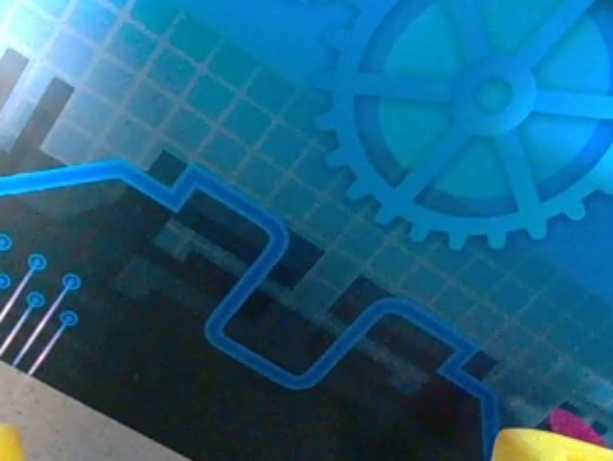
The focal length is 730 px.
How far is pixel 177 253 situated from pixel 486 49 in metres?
0.319

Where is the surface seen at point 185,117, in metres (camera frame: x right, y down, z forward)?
(-0.102, -0.095, 0.607)

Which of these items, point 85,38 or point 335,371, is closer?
point 85,38

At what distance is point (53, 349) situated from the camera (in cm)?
71.5

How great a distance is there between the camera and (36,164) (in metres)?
0.621

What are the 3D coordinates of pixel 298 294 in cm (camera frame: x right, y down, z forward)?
(-0.9, 6.0, 69.7)

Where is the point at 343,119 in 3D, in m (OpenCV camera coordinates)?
(0.030, -0.093, 0.613)

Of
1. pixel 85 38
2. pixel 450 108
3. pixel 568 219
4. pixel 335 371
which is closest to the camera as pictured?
pixel 85 38

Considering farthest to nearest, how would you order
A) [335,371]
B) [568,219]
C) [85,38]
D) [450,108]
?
[335,371], [568,219], [450,108], [85,38]

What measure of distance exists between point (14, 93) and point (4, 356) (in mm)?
280

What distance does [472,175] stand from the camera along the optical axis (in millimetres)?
642

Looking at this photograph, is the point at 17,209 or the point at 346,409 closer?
the point at 17,209

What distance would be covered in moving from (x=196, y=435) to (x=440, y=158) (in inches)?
15.30

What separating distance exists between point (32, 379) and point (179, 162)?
287 mm

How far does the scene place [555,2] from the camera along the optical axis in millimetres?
570

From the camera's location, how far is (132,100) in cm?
59.7

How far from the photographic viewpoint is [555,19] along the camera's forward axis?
1.892 ft

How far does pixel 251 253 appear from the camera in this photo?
673mm

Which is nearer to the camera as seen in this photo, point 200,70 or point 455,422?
point 200,70

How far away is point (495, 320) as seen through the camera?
718mm

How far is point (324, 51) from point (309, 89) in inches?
1.32

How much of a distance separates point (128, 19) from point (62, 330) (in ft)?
1.035

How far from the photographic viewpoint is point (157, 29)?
22.39 inches
